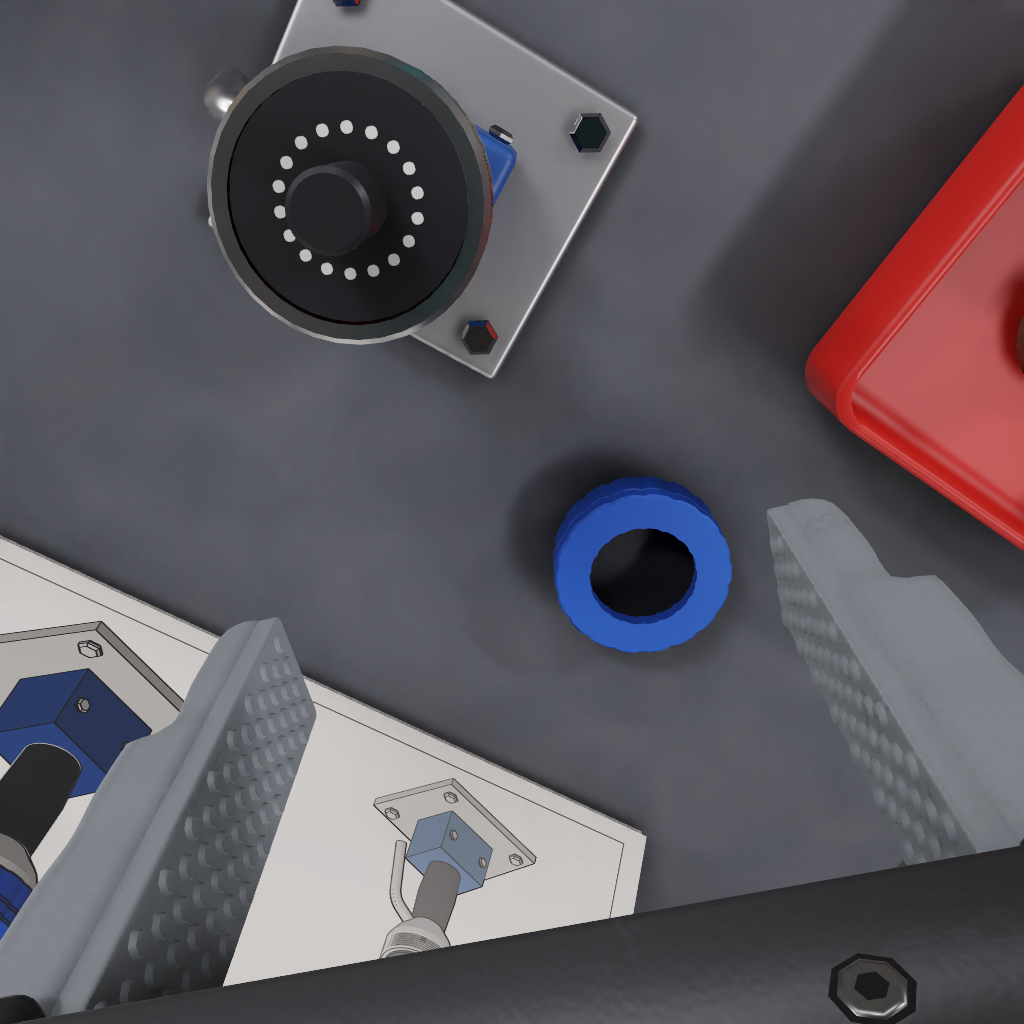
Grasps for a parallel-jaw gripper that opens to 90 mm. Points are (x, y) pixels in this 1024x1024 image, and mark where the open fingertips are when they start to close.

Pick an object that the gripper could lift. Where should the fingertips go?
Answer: [[525, 585], [754, 530]]

